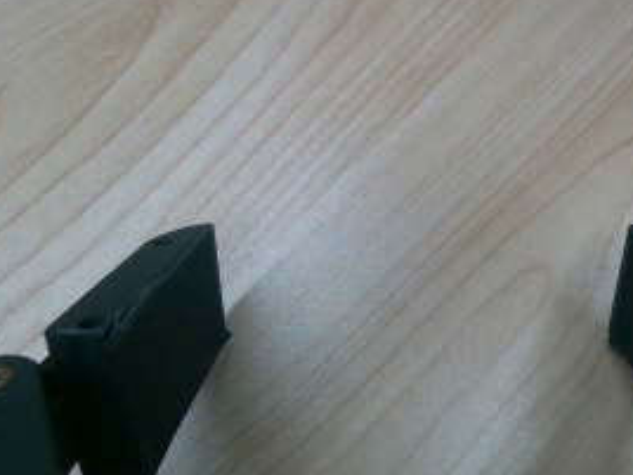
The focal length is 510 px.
Between the spot at (95,263) and the spot at (29,119), the nearer to the camera turns out to be the spot at (95,263).
Along the camera's viewing axis, the spot at (279,138) is 126 millimeters out.
The z-distance from the camera to the spot at (421,72) is 132 millimeters.
Seen from the camera, the spot at (440,10) lies at a depth of 141 millimeters.
As the crow flies, the spot at (183,133) to the spot at (440,10) is 78 millimeters.
The spot at (154,187) lies at roughly 123 millimeters from the camera.
The camera depth at the spot at (183,133) is 129 millimeters.
The direct distance between the spot at (154,187) and the spot at (279,138) works out to 31 millimeters.
